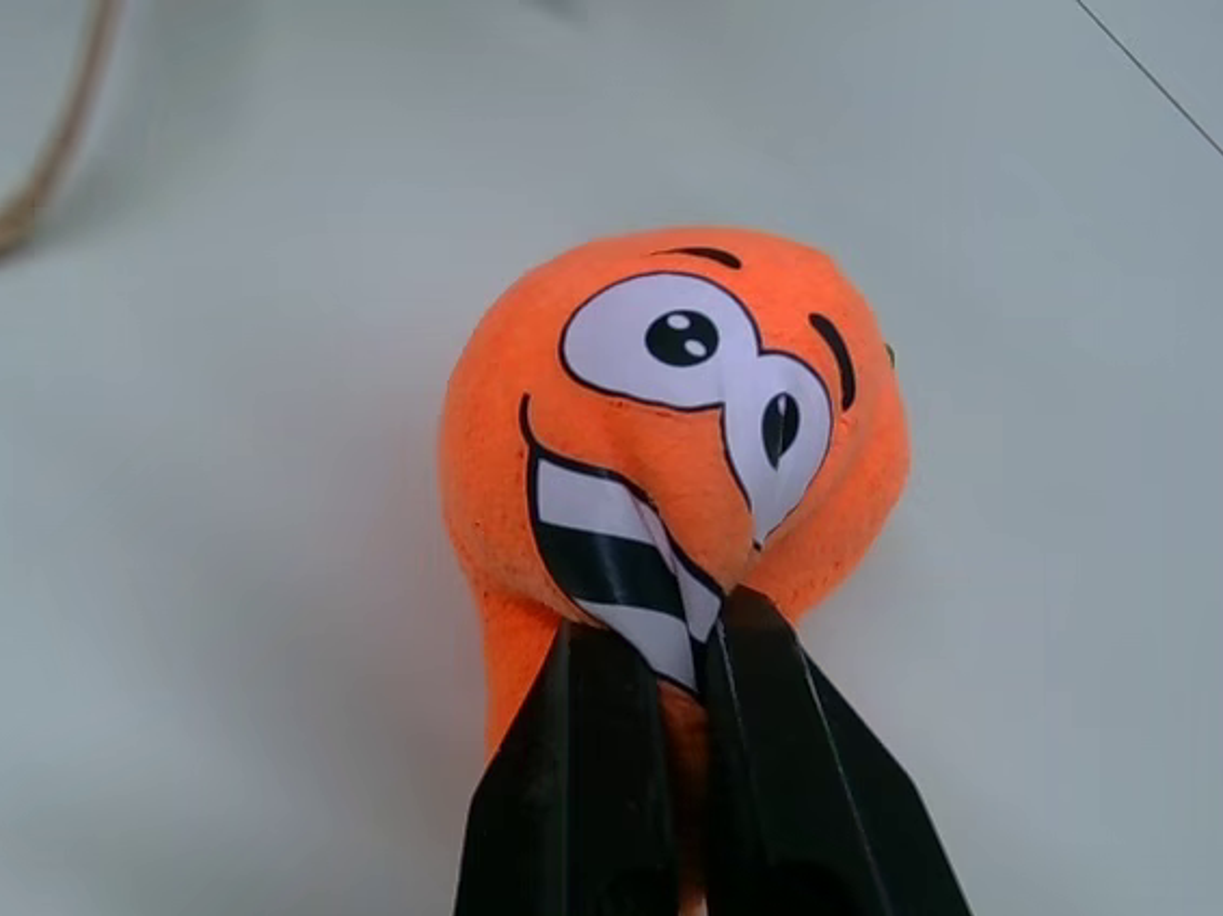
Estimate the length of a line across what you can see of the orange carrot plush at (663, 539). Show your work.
Real span ≈ 4.8 cm
Endpoints: (440, 430), (805, 609)
Span in pixels = √((805 - 440)² + (609 - 430)²) = 407 px
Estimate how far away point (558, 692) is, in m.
0.072
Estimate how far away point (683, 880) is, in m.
0.075
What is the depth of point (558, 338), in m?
0.087
